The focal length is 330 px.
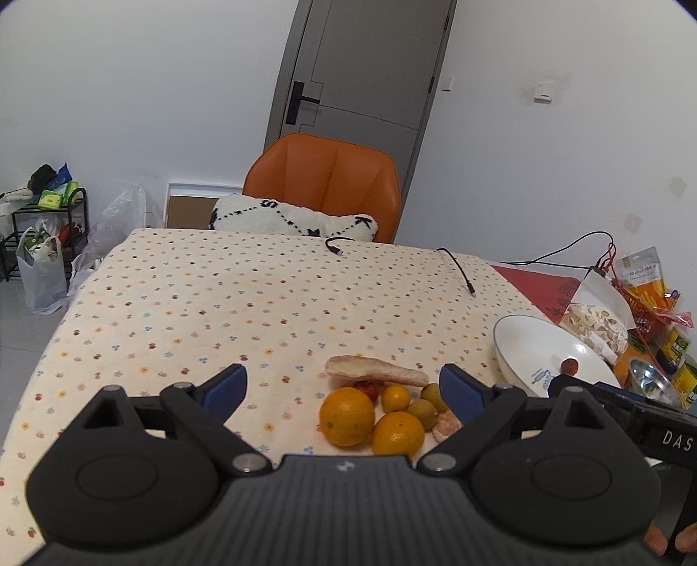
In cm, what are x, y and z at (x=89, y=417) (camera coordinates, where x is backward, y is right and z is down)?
(-6.5, -7.2, 3.6)

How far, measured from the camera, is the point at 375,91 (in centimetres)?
154.3

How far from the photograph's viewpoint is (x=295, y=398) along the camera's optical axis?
0.846 ft

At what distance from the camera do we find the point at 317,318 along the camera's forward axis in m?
0.37

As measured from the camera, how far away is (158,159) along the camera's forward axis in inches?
54.84

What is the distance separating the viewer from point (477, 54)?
123.9cm

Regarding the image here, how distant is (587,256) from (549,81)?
716 millimetres

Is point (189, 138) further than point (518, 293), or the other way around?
point (189, 138)

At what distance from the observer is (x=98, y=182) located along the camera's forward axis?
1313 millimetres

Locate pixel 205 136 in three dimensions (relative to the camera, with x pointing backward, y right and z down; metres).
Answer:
(-1.424, -0.719, -0.794)

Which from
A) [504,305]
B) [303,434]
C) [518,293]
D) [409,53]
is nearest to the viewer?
[303,434]

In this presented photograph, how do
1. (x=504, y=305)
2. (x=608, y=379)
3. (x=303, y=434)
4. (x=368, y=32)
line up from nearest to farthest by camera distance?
(x=303, y=434), (x=608, y=379), (x=504, y=305), (x=368, y=32)

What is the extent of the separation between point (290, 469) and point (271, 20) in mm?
1837

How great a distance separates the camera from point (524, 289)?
0.62 meters

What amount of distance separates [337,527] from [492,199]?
1.45 m

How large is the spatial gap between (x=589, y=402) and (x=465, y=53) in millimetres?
1917

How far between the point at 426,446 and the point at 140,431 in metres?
0.23

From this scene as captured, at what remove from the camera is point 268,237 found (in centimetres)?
53.8

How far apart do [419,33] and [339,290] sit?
5.987 ft

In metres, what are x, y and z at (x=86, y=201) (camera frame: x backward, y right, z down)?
(-1.328, -1.446, -0.501)

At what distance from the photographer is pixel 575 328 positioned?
469mm

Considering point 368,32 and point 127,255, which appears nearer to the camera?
point 127,255

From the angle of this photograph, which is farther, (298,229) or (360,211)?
(360,211)
